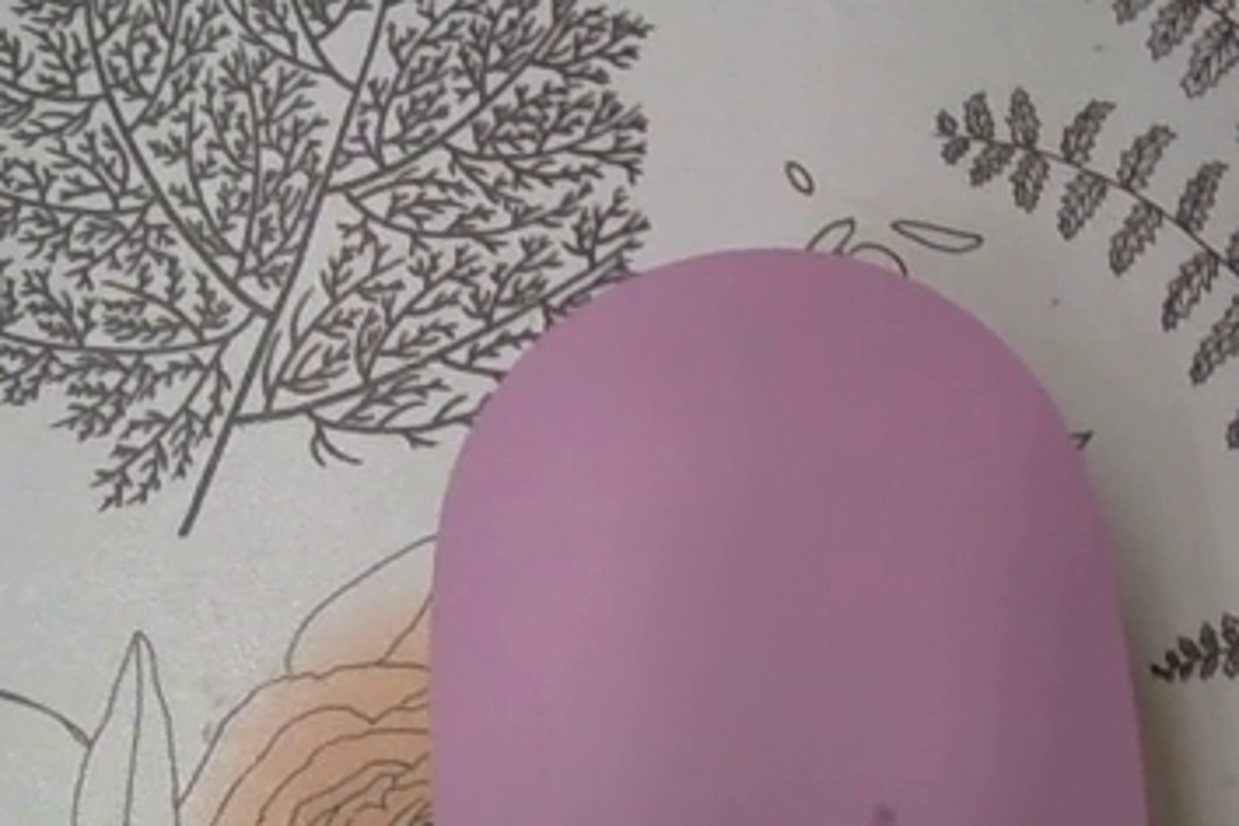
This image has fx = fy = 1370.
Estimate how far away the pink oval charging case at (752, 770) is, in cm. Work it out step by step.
Actual size ≈ 4.0 cm
Edge pixels: (436, 781), (1140, 757)
Size in the image = √((1140 − 436)² + (781 − 757)²) = 704 px
Distance = focal length × actual size ÷ size in the image = 1370 × 4.0 ÷ 704 = 7.8 cm
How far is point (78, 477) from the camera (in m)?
0.105
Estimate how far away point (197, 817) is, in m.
0.100
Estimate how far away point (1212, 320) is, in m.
0.107
